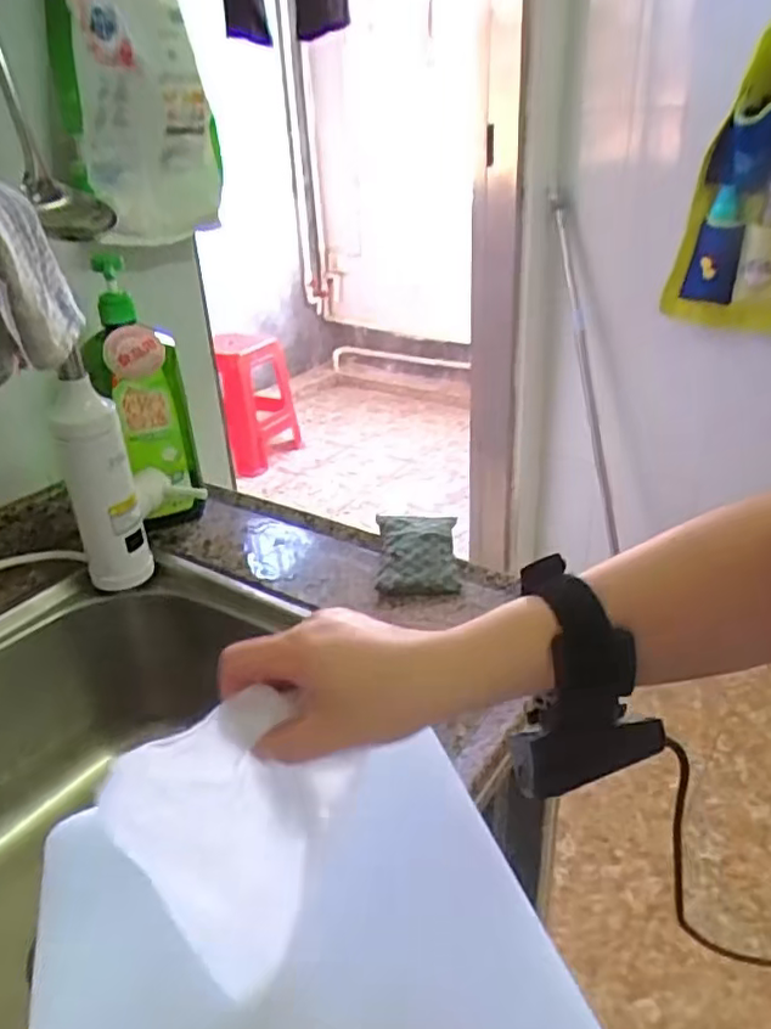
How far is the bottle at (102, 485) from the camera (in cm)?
67.2
